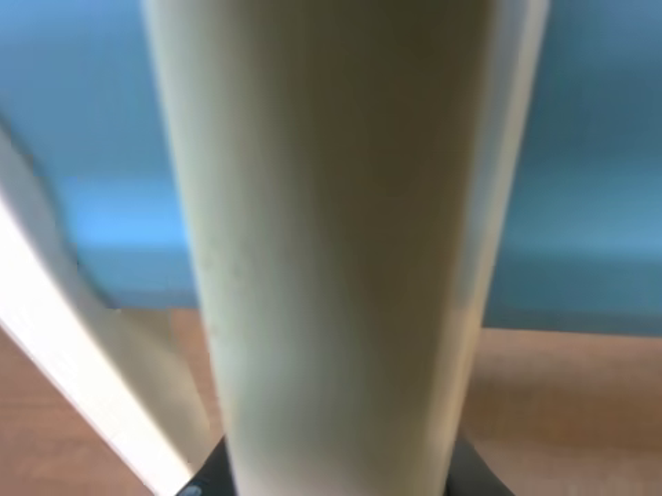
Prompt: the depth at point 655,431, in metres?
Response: 0.244

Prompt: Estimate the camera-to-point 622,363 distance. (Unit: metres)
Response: 0.269

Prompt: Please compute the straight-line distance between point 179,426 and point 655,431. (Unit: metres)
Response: 0.258

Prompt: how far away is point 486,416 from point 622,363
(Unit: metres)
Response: 0.091

